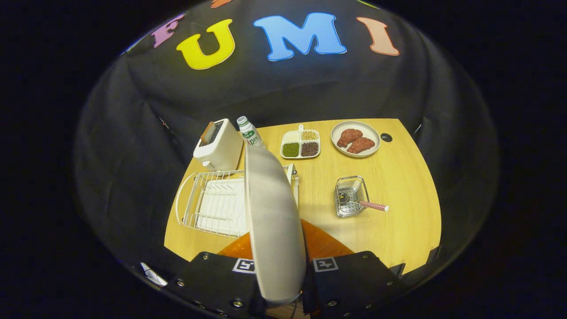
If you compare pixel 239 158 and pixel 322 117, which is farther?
pixel 322 117

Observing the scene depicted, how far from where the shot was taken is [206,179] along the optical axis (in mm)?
551

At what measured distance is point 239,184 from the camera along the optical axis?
1.673 feet

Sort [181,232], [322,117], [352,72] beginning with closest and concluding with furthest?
[181,232], [352,72], [322,117]

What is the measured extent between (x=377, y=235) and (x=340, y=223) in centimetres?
12.6

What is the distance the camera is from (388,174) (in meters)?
0.419

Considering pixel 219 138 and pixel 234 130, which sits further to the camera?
pixel 234 130

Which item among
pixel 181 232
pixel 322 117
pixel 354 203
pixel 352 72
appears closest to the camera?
pixel 354 203

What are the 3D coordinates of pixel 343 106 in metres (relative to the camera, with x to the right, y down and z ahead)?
(0.284, -0.343, 0.645)

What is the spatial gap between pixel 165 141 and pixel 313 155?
0.957 metres

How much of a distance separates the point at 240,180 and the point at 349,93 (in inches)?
26.19

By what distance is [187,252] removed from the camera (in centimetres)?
36.5

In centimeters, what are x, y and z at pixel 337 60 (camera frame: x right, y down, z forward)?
(21.3, -51.0, 43.2)

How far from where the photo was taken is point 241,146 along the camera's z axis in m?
0.631

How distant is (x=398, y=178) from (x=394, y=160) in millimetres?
91

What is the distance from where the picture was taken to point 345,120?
642 mm

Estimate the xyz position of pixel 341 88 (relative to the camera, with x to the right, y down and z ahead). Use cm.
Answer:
(25.4, -41.4, 55.7)

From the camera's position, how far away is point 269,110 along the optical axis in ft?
2.257

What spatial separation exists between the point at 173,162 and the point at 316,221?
1.010 meters

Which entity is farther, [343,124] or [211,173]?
[343,124]

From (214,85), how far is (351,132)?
2.229 ft

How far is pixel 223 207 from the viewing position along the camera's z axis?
1.530ft

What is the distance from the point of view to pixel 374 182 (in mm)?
419
